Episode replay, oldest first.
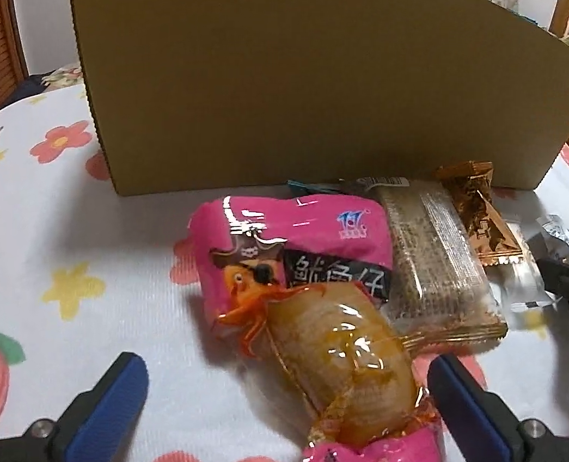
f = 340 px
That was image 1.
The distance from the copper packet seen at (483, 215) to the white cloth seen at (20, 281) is 24 cm.
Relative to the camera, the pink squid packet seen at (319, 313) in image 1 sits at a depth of 10 cm.
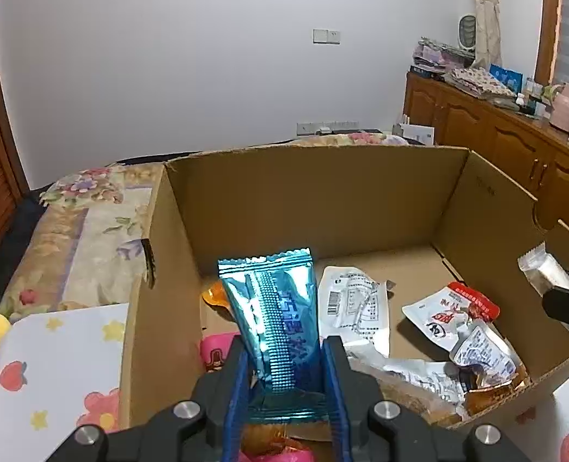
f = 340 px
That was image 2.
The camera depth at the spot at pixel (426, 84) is 183 cm.
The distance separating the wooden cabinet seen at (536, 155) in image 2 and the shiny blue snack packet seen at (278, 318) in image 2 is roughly 157 cm.
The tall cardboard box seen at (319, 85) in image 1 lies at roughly 14 cm from the camera.
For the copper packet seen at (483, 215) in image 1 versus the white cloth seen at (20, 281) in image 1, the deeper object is the copper packet.
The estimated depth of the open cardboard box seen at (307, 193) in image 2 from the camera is 30 cm.
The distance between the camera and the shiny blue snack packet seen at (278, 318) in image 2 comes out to 11 cm.
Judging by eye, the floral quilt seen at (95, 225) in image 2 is 85 cm from the camera.
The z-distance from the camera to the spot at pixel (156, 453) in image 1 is 9 cm.
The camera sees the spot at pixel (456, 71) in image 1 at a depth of 14 cm.
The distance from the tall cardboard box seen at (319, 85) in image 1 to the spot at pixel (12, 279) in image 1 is 18 cm.
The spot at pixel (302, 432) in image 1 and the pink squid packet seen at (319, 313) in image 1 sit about 4 cm from each other.
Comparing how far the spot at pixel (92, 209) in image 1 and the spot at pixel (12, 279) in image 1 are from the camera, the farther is the spot at pixel (92, 209) in image 1.
